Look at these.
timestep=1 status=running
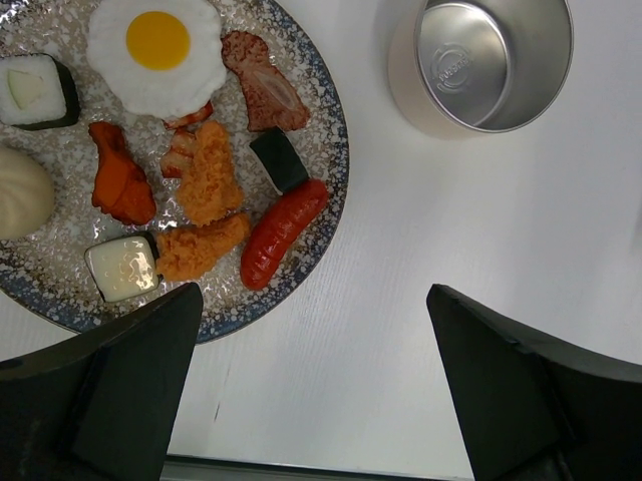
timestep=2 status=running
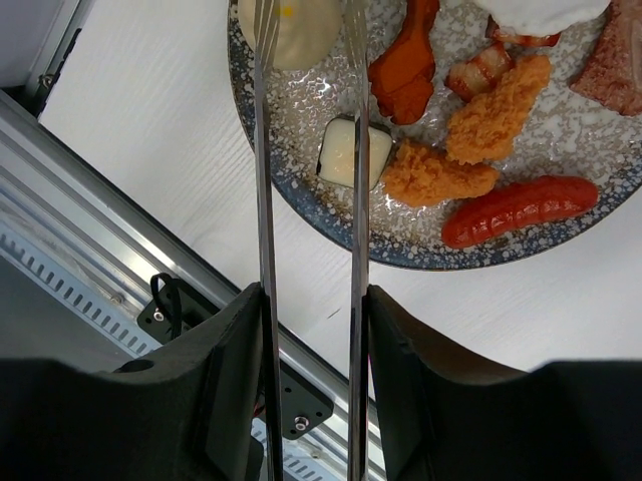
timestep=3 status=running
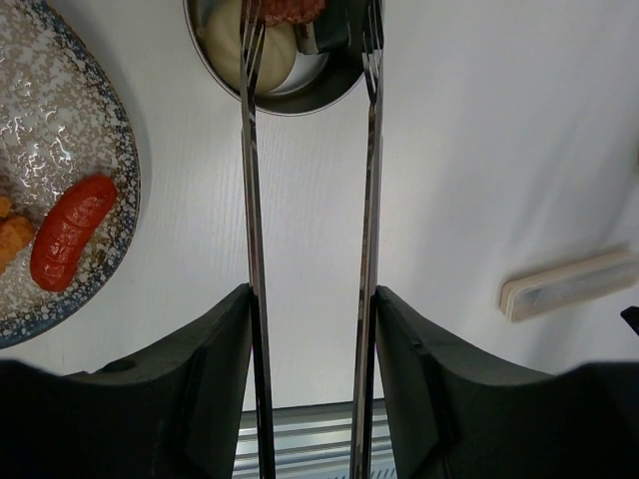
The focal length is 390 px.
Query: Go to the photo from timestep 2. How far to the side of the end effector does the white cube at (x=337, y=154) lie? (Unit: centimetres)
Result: right: 1
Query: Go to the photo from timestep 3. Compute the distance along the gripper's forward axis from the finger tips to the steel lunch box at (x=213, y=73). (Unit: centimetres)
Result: 13
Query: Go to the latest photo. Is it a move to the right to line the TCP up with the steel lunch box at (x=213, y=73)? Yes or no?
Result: no
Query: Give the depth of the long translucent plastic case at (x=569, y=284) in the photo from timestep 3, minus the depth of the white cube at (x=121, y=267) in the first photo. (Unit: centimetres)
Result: 21
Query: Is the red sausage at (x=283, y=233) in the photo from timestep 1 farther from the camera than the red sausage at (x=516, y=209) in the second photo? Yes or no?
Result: yes
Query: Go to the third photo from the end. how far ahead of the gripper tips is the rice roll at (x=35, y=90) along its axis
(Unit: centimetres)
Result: 15
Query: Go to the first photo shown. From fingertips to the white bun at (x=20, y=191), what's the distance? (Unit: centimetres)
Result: 21
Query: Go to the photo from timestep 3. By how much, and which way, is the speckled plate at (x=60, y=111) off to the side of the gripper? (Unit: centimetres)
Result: left: 17
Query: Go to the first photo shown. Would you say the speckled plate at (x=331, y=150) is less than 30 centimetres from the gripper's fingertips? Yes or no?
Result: yes
